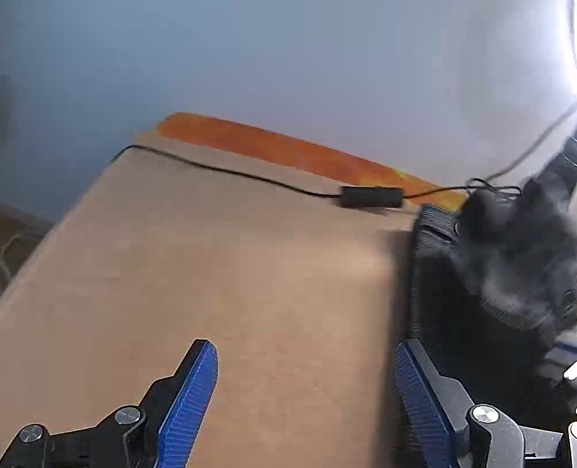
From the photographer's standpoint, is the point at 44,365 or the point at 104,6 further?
the point at 104,6

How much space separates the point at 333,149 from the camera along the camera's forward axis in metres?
0.494

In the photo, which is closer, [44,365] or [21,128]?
[44,365]

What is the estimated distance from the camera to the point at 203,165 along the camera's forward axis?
37.6cm

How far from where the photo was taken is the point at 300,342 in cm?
23.6

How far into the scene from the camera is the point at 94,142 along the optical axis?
1.801ft

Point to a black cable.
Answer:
(227, 172)

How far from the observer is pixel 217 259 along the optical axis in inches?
10.94

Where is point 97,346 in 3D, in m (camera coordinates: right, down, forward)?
(-0.124, 0.070, 0.195)

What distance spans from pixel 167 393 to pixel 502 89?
0.505m

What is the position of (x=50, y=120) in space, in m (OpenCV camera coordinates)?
(-0.453, -0.221, 0.532)

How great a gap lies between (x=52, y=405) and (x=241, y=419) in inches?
4.63

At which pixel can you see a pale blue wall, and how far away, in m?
(255, 16), 0.397 m

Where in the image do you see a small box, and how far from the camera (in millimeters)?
(370, 196), 384 millimeters

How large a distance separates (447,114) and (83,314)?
474 millimetres

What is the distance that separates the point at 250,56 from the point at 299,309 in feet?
1.150

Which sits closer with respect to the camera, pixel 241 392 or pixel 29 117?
pixel 241 392

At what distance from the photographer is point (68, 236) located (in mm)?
256

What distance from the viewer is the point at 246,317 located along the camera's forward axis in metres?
0.242

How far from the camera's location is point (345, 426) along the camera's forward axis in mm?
194
